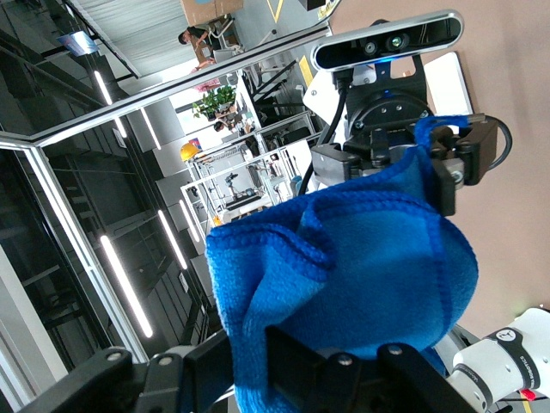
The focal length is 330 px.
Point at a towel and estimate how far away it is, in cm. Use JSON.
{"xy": [344, 275], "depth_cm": 12.9}
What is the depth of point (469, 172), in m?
0.174
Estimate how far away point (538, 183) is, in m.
0.630
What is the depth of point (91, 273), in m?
1.220
